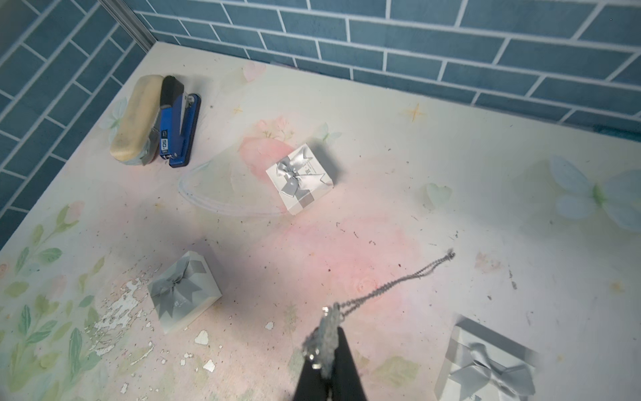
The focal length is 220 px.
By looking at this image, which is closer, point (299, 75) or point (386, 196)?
point (386, 196)

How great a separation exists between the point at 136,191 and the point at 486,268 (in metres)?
0.584

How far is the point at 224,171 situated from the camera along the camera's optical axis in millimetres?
399

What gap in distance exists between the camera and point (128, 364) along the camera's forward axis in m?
0.325

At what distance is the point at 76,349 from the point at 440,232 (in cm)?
57.0

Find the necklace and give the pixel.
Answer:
[398,279]

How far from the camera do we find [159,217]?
0.394 m

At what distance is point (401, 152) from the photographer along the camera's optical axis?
1.167ft

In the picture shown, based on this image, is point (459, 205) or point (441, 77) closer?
point (459, 205)

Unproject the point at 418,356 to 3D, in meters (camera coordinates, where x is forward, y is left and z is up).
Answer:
(0.268, -0.113, -0.164)

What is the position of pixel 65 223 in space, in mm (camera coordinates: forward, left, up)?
(428, 492, -28)

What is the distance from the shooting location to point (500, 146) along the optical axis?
1.097ft

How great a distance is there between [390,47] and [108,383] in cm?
62.9

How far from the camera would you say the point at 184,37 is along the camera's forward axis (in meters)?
0.535

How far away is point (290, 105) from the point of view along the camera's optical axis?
0.422 m

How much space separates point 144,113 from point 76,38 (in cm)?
27.2

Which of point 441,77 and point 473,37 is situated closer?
point 473,37

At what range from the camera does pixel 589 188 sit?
0.296m
